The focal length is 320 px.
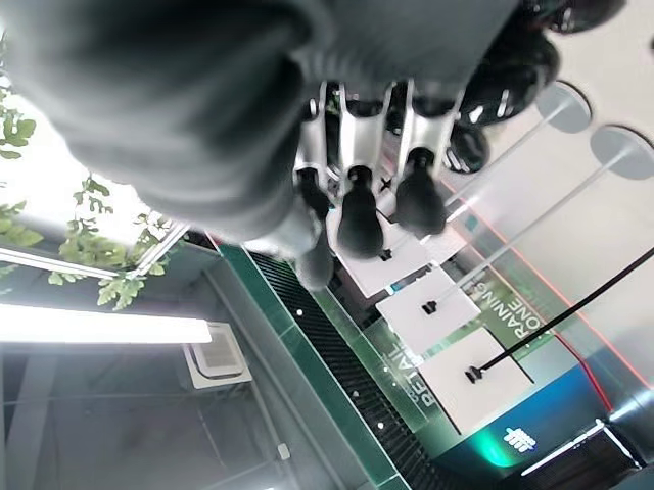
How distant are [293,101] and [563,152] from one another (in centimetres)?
228.0

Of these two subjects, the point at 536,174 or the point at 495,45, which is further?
the point at 536,174

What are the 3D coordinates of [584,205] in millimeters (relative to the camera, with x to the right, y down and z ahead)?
(1658, -347, 2014)

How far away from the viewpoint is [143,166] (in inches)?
2.46

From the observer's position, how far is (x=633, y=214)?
1696mm

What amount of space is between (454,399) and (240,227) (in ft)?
4.044

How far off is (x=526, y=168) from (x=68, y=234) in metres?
2.542

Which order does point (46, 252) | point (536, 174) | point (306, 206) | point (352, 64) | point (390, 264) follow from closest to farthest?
point (352, 64) < point (306, 206) < point (46, 252) < point (390, 264) < point (536, 174)

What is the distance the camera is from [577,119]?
1549 millimetres

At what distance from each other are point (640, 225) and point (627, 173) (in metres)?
0.373

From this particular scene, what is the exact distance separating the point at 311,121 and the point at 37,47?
0.077 m

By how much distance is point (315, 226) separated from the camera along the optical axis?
0.346ft

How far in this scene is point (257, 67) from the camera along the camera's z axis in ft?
0.187

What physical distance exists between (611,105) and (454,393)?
1.321m

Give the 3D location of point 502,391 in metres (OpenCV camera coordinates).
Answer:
(0.598, 0.411, 1.042)

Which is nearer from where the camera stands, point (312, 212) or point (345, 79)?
point (345, 79)

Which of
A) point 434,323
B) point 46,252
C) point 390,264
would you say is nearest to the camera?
point 46,252

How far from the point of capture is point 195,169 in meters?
0.063

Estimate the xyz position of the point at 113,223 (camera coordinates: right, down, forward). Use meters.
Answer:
(-0.651, -0.127, 1.063)

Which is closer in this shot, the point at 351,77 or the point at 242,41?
the point at 242,41

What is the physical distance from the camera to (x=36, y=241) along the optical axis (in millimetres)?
969

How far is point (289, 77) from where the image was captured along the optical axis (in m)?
0.064

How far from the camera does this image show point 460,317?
4.028ft
